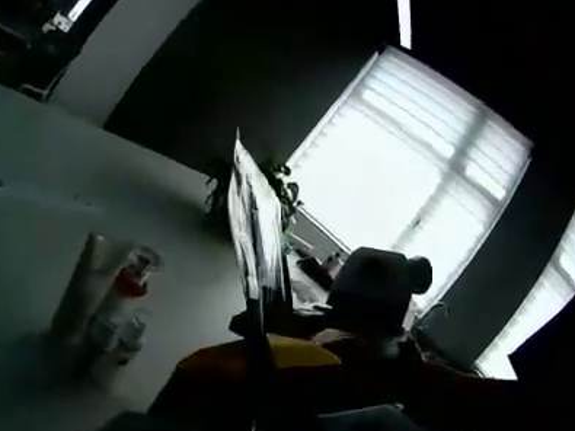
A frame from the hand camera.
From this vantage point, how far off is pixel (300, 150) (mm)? 2706mm
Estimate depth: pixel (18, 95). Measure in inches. 25.7in
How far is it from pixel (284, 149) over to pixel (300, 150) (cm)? 14.5cm
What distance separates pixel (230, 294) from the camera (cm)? 75.8cm
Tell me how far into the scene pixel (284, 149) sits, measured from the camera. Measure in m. 2.690m
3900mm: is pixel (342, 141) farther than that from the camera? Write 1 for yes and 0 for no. 0
